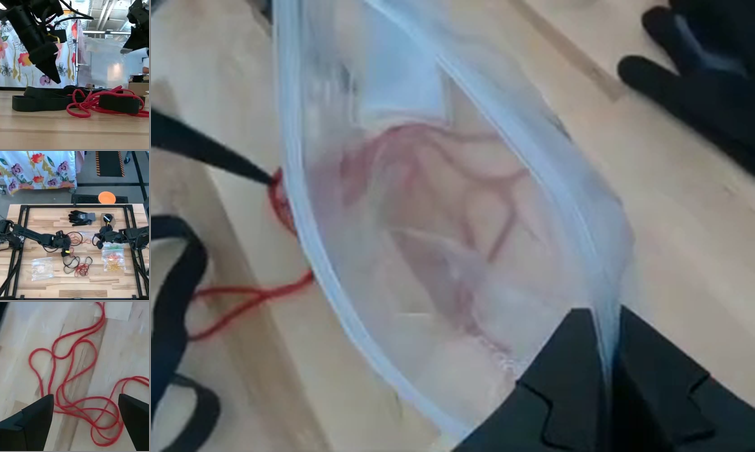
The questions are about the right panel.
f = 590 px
> Between the point at (298,287) and the point at (708,418), what's closest to the camera? Format: JSON
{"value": "point at (708,418)"}
> Estimate the distance that separates the point at (736,433) and the point at (676,263). I need it in centimetres. Roughly is fine. Format: JSON
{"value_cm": 21}
> Depth reading at the point at (216,218)? I need it in centimetres. Roughly is fine. Format: JSON
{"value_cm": 34}
> What's the depth of the point at (248,335) in this frame? I need it in centimetres. Roughly is fine. Format: JSON
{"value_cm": 29}
> i need the depth for the point at (741,301)
I need it in centimetres. Roughly is fine. Format: JSON
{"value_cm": 24}
> What is the depth value of the point at (676,263)? I need it in centimetres. Roughly is fine. Format: JSON
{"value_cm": 26}
